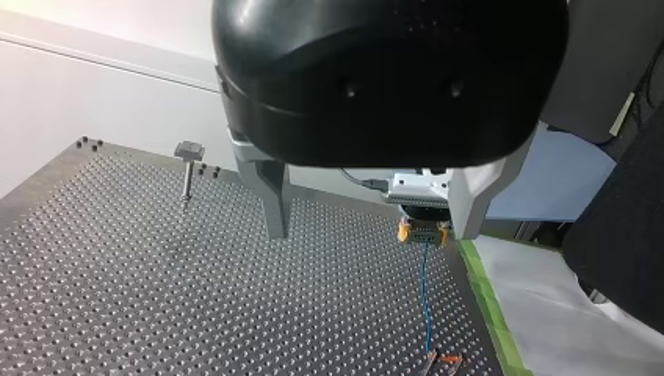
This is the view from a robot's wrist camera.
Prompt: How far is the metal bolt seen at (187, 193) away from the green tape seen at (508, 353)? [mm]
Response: 617 mm

